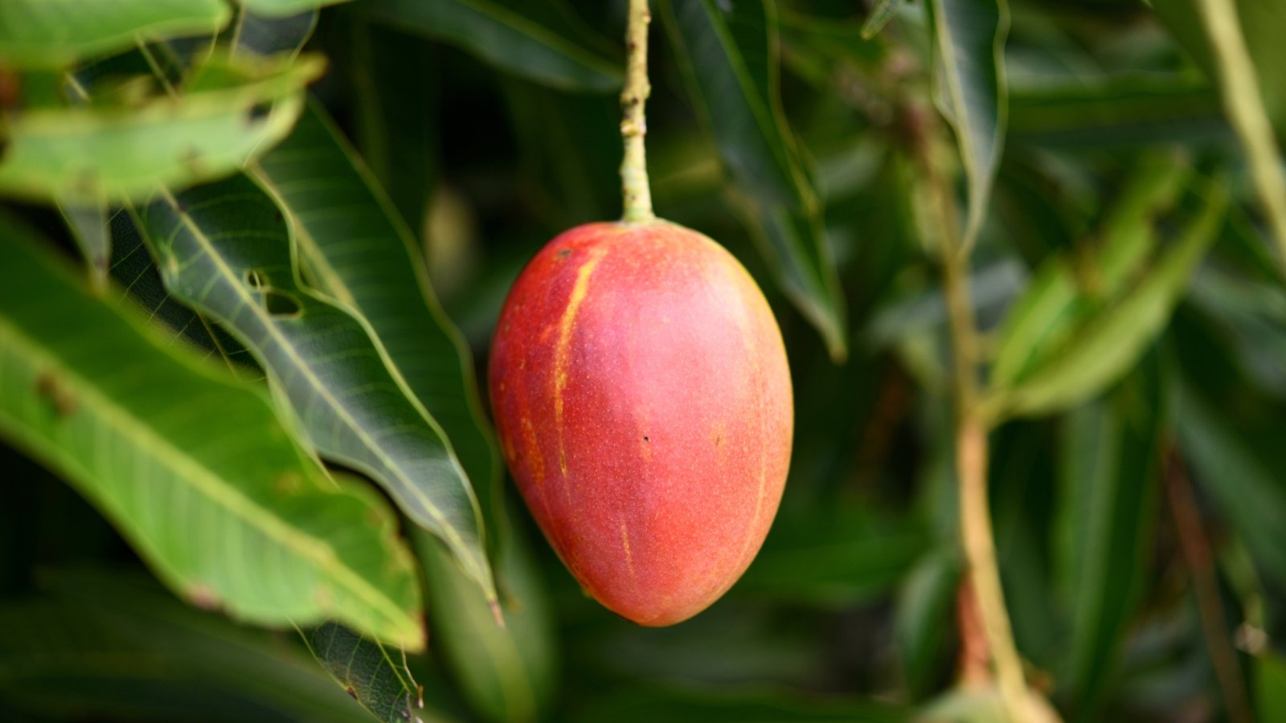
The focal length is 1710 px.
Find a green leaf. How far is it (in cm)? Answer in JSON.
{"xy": [312, 353], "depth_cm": 41.9}
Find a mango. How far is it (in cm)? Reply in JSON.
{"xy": [643, 414], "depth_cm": 42.4}
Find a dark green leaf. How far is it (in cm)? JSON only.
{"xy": [379, 278], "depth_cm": 48.9}
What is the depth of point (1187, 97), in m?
0.688
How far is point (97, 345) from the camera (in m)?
0.351
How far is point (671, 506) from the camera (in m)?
0.430
